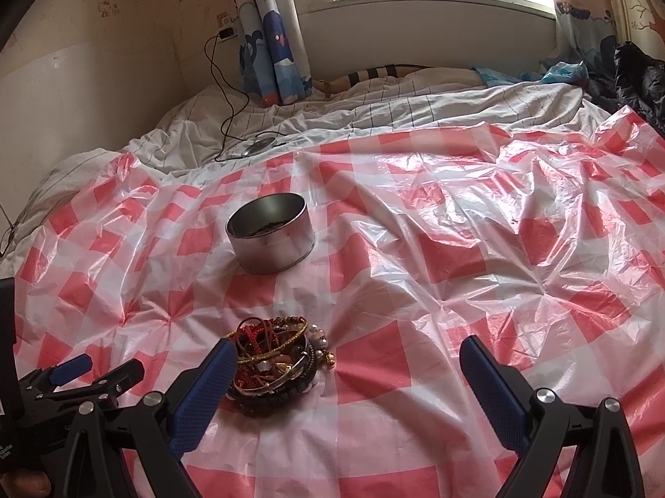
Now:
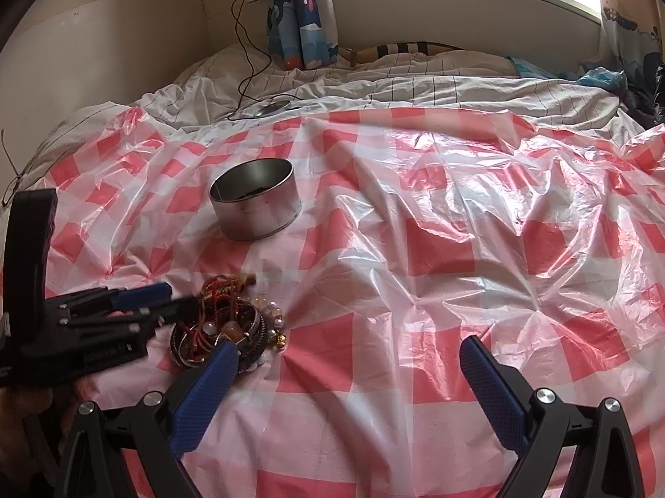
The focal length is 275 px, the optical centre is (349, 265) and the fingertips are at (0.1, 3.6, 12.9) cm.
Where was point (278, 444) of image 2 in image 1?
[356, 447]
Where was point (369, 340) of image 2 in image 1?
[418, 339]
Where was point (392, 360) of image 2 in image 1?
[442, 350]
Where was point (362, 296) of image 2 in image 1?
[401, 304]
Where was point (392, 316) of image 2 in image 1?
[432, 316]
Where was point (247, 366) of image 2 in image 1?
[305, 387]
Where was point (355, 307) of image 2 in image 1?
[397, 315]
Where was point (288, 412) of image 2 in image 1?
[356, 419]
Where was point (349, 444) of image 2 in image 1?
[421, 431]
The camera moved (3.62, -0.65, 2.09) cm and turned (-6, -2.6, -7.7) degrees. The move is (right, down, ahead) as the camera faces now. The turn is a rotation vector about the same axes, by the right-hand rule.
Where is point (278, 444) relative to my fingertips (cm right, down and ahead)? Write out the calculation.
Match in image 1: (356, 447)
Lens distortion: too large to triangulate
Estimated depth ≈ 12.9 cm
Right of the camera ≈ -4.1 cm
Down from the camera ≈ 10.3 cm
From the fingertips = (right, down, depth) - fingertips = (-4.1, 10.3, 12.9) - (0.1, 3.6, 12.9) = (-4.2, 6.7, 0.0) cm
Would the fingertips close on that exact spot? no
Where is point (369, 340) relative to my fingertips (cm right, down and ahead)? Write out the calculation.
Match in image 1: (418, 339)
Lens distortion: small
Without the rotation = (418, 339) rotated by (6, 2.6, 7.7) degrees = (421, 319)
Parallax in x = 421 - 369 = 52 px
Pixels from centre = 421 - 349 = 72 px
Depth = (focal length · move right - pixels from centre · move ahead) / parallax = (275 · 3.62 - 72 · 2.09) / 52 = (995.5 - 150.48) / 52 = 845.02 / 52 = 16.3 cm
Right of the camera ≈ 1.2 cm
Down from the camera ≈ 4.6 cm
From the fingertips = (right, down, depth) - fingertips = (1.2, 4.6, 16.3) - (0.1, 3.6, 12.9) = (1.1, 1.0, 3.4) cm
Would the fingertips close on that exact spot? no
